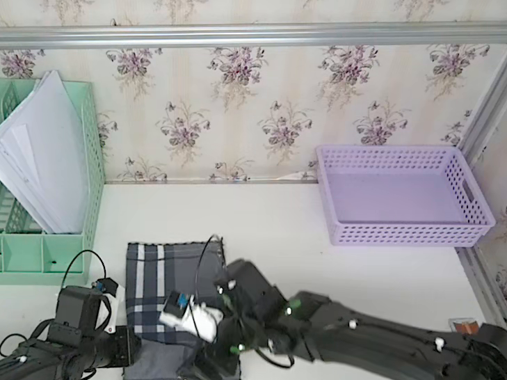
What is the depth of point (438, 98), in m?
1.108
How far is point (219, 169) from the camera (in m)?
1.251
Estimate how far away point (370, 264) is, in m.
1.087
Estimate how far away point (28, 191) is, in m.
0.982
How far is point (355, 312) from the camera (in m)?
0.599
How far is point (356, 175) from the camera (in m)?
1.256
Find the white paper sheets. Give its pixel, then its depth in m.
(42, 147), 0.963 m
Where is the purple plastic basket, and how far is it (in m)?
(374, 195), 1.233 m
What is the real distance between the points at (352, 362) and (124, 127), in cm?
77.2
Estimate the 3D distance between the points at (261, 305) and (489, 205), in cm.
70.1
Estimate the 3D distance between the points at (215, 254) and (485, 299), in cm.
56.6
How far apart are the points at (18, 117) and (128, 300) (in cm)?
40.3
